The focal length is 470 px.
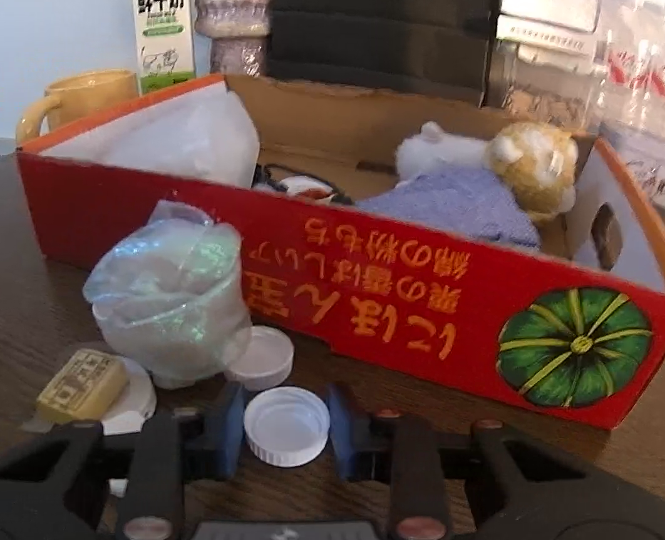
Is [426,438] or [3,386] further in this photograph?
[3,386]

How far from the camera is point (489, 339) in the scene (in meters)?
0.17

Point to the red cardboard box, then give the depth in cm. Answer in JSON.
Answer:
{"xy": [410, 326], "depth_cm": 17.5}

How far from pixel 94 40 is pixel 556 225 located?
854 mm

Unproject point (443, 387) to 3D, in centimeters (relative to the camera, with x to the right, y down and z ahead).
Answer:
(4.6, 4.8, 18.5)

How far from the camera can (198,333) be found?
153 mm

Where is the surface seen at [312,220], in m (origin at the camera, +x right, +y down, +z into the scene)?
(-0.007, -0.017, 0.164)

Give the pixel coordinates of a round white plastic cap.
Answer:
(286, 425)

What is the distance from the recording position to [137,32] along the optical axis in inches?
19.35

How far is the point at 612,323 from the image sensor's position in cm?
14.2

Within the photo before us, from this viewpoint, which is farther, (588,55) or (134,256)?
(588,55)

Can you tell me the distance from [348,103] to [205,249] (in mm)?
251

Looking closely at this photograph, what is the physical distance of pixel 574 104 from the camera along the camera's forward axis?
0.41 m

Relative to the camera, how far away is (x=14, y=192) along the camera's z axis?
0.34 meters

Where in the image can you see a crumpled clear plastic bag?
(172, 295)

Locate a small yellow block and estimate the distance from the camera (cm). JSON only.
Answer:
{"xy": [82, 385], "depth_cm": 14.4}

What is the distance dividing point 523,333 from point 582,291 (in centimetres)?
2.7

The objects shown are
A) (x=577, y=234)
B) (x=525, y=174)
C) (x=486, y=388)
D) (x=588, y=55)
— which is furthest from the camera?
(x=588, y=55)

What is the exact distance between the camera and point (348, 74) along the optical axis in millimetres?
503

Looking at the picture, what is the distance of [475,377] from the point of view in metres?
0.18

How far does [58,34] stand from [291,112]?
0.74 meters
